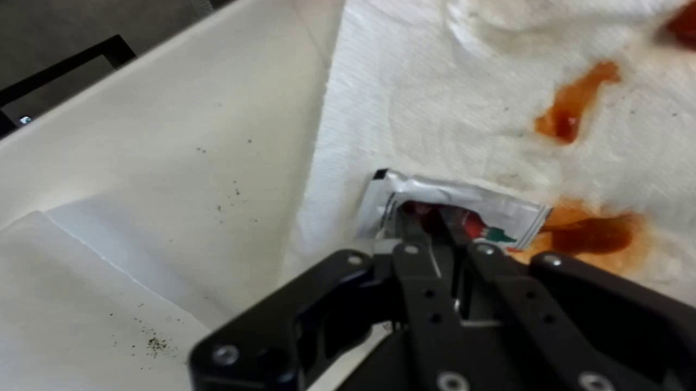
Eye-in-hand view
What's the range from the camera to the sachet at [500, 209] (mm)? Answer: Roughly 164 millimetres from the viewpoint.
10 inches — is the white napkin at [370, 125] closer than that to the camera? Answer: yes
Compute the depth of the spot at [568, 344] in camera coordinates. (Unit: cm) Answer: 7.8 centimetres or so.
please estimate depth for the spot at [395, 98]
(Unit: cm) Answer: Close to 14.0 centimetres.
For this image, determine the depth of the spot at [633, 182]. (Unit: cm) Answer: Estimated at 15.3 centimetres.
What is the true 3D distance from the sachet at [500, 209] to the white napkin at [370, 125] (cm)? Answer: It comes to 6.5 centimetres.
